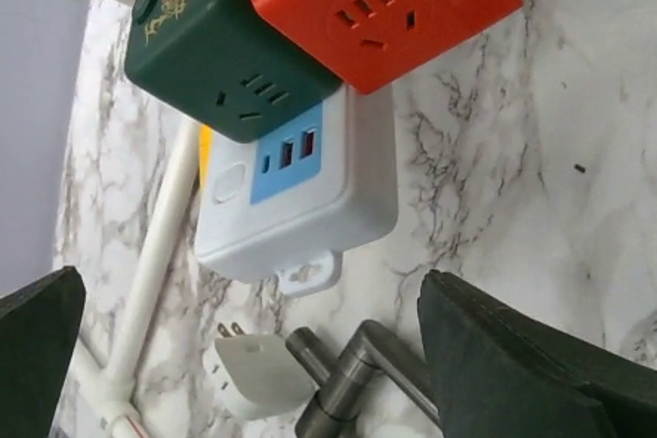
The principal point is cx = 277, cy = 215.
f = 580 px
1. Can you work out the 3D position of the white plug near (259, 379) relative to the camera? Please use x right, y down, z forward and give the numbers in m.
(-0.011, 0.103, 0.364)
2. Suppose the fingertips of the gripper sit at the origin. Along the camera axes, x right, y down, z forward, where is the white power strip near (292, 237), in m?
(0.011, -0.011, 0.049)
